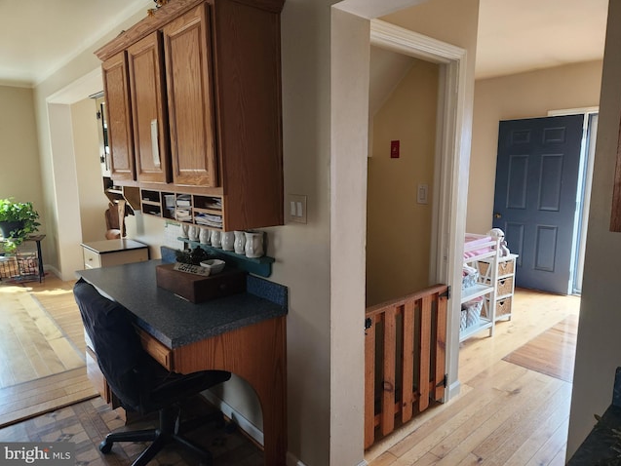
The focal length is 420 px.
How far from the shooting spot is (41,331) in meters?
3.65

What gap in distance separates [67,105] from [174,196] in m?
3.84

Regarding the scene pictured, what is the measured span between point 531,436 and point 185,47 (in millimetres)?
2580

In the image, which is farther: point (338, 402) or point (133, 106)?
point (133, 106)

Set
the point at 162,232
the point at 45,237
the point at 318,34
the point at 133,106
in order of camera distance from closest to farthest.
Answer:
the point at 318,34, the point at 133,106, the point at 162,232, the point at 45,237

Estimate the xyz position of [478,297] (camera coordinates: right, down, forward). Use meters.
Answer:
(1.38, 0.53, 3.43)

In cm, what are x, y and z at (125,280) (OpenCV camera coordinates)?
(-105, 27, 237)

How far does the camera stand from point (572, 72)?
4.48m

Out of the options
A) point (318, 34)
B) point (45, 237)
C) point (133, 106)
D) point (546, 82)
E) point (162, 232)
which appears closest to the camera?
point (318, 34)

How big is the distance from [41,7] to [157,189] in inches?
68.5

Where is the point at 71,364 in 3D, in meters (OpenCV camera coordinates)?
(-1.76, 0.97, 3.08)

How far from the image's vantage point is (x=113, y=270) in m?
2.60

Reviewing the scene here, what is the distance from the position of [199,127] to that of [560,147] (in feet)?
14.2

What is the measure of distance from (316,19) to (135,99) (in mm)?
1086

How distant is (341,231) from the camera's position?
166 cm

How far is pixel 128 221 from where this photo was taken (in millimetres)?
3646

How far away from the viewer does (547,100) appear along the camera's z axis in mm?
4704

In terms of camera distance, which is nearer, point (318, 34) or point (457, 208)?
point (318, 34)

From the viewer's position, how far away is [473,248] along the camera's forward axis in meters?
3.33

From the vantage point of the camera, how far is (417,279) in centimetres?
266

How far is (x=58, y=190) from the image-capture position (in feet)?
16.6

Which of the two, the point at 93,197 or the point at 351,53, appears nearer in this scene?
the point at 351,53

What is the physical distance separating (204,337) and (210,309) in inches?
9.3
